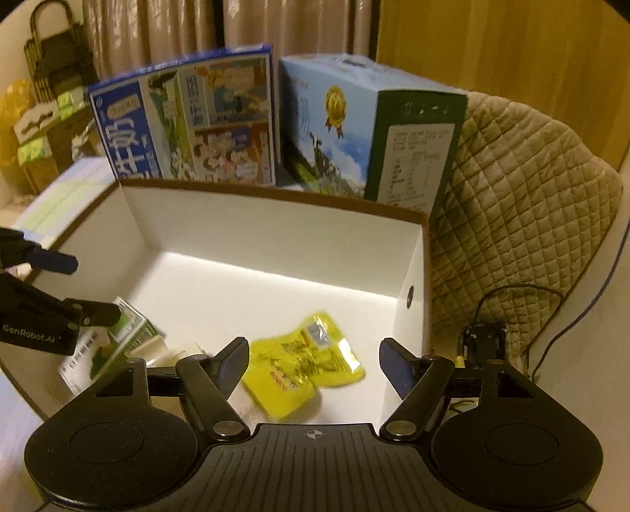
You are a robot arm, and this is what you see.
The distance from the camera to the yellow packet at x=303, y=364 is ten inches.
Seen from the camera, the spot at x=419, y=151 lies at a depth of eleven inches.
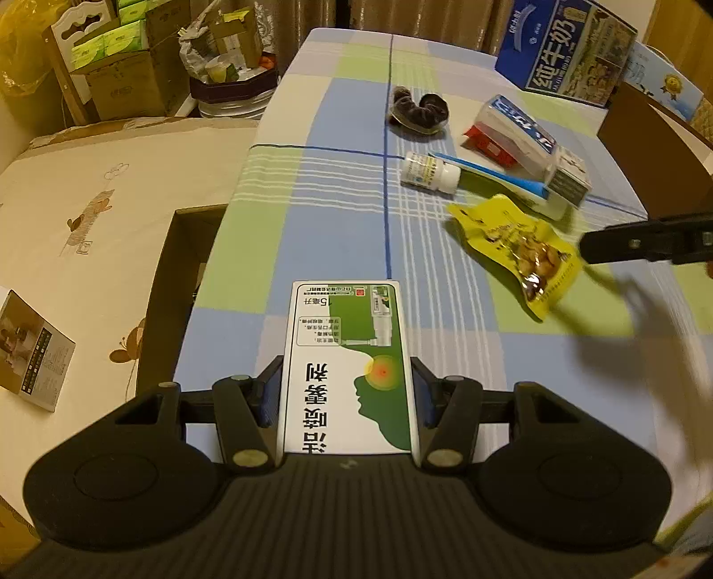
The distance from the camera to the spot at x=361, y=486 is two inches.
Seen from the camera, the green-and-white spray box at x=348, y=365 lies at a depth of five inches.
